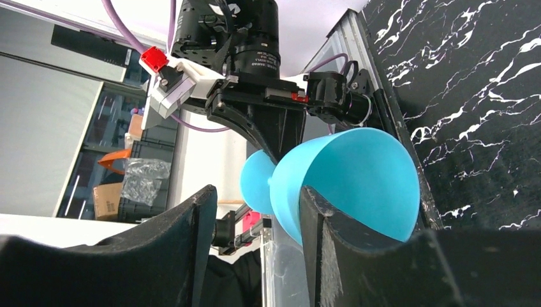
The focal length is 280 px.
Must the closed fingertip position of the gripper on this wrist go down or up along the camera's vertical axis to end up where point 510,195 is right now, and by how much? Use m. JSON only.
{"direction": "down", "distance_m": 0.028}

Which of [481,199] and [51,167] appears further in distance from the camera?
[51,167]

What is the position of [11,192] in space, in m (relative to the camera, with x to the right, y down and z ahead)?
(-2.059, 0.284, 2.174)

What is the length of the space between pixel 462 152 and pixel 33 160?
3004 mm

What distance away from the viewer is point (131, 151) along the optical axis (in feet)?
7.318

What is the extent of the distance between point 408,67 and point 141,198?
2.089 m

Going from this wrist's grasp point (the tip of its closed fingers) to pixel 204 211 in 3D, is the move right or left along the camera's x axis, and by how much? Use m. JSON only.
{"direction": "left", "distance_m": 0.020}

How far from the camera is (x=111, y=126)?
2.766 meters

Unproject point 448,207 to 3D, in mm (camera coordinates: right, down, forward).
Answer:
(249, 72, 384)

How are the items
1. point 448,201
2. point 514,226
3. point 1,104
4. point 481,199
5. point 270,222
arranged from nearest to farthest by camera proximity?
point 514,226, point 481,199, point 448,201, point 270,222, point 1,104

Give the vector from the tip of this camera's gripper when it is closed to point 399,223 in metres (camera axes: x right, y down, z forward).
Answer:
(0.092, 0.026, 0.030)

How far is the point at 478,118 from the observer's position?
36.9 centimetres

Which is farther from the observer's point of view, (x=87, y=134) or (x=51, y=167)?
(x=87, y=134)

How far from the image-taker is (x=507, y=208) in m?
0.323

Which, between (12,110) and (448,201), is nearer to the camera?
(448,201)

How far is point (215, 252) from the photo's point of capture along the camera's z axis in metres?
1.170

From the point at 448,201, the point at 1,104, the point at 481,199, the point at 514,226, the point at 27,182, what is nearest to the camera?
the point at 514,226

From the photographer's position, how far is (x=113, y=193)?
2.195 m

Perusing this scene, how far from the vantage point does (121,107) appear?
2.884 meters

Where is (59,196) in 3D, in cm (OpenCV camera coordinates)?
(-179.3, 33.5, 231.2)

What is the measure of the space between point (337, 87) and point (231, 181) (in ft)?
6.711

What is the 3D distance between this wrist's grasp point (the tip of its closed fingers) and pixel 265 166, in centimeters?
15.7

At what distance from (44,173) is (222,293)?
2223 mm

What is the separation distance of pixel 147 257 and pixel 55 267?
0.023 meters

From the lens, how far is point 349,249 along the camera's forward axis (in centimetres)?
6.1

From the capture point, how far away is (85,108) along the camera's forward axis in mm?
2707

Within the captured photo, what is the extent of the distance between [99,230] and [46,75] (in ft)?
5.774
